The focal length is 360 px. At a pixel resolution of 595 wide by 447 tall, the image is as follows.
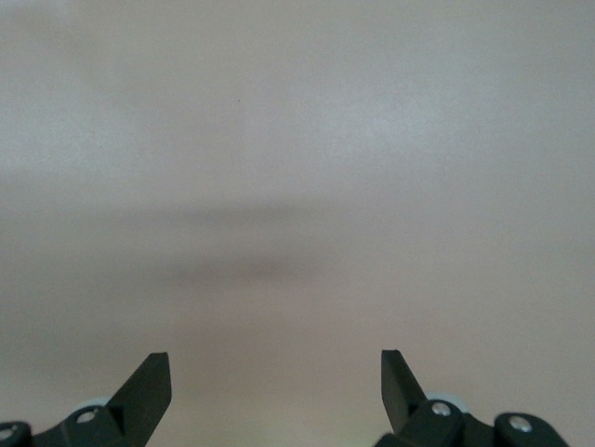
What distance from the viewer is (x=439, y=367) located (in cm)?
63.7

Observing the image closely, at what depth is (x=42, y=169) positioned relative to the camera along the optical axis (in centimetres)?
61.0

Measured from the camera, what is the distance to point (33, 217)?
62.9 cm

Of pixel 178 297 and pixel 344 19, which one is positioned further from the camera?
pixel 178 297

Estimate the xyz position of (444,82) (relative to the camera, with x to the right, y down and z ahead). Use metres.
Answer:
(0.221, -0.217, 0.545)

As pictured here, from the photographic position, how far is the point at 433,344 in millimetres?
628

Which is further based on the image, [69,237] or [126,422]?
[69,237]

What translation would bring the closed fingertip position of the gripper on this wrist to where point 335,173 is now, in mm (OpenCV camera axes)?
(68, -142, 419)

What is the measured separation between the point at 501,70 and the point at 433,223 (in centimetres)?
25.0

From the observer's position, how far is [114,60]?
56.9 cm

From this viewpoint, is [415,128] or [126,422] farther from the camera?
[415,128]

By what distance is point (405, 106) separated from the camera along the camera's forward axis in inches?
21.88

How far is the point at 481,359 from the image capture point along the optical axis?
629 millimetres

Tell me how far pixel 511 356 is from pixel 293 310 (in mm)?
391

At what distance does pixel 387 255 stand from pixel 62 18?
2.107 ft

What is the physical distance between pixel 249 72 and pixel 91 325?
21.11 inches

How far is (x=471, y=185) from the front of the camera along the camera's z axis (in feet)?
1.88

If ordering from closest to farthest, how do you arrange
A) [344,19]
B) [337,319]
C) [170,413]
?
[344,19] → [337,319] → [170,413]

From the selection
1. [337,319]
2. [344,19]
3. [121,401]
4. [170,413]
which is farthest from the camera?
[170,413]

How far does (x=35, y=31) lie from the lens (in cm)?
56.7

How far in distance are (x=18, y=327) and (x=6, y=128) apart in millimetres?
367

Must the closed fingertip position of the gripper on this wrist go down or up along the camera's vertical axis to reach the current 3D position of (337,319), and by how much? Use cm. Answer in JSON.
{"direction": "down", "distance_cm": 10.6}

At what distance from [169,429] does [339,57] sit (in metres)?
0.74

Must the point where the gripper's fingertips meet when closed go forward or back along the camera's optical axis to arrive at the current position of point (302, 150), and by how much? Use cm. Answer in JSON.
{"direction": "forward", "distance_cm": 41.5}

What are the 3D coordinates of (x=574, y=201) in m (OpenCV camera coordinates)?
(0.436, -0.037, 0.567)

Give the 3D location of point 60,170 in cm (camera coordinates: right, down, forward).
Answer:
(-40.8, -9.2, 60.9)

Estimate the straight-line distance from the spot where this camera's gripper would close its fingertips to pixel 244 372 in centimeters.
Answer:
55.1
